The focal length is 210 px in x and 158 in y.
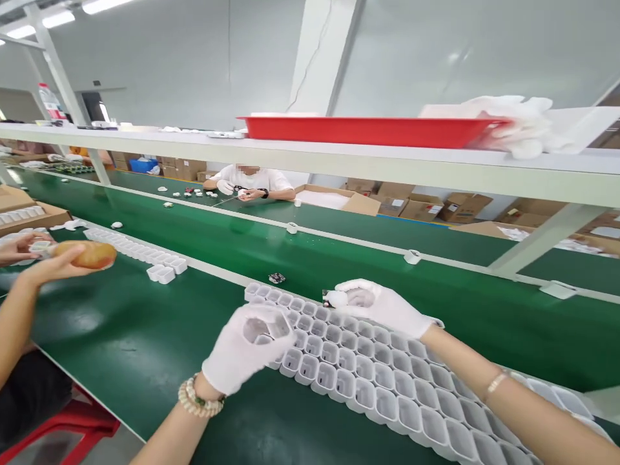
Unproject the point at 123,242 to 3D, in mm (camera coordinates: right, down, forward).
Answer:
(-608, 43, 541)

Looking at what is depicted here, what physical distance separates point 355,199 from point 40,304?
155.2 cm

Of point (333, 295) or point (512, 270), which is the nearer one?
point (333, 295)

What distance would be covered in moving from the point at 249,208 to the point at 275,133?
0.860 m

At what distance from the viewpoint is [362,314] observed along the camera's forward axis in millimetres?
347

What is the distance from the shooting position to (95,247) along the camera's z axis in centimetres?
28.9

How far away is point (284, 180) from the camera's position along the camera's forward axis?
130.8cm

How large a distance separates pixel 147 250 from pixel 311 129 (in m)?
0.603

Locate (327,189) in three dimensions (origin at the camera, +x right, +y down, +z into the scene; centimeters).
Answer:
(11.5, -43.6, 170.4)

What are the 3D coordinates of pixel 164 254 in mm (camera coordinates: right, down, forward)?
(-434, 88, 532)

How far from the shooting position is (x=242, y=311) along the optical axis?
9.93 inches

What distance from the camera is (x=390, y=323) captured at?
1.115 feet

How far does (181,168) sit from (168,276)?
190.78 inches

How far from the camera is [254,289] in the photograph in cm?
49.1

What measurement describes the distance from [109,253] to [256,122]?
0.425 m

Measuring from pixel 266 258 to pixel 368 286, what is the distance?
0.483 meters

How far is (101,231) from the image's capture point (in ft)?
1.849

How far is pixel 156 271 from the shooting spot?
1.510ft

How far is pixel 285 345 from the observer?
0.248 meters
